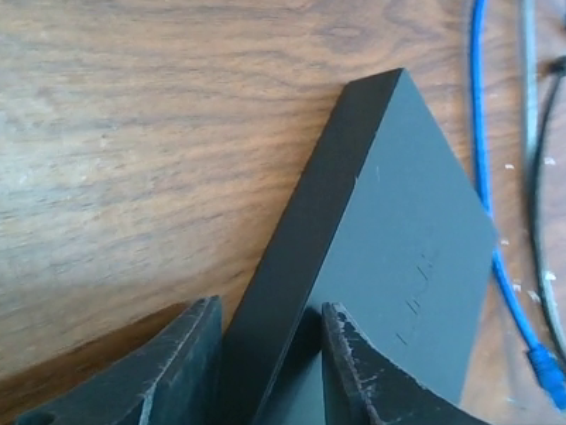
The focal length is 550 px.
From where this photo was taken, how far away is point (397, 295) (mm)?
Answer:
approx. 180 mm
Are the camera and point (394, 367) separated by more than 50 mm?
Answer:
yes
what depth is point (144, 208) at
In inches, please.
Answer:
approx. 5.5 in
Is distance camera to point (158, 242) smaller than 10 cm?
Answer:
no
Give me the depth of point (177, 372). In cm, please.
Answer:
approx. 9.4 cm
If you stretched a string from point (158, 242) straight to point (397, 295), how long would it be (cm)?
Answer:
approx. 8.1 cm
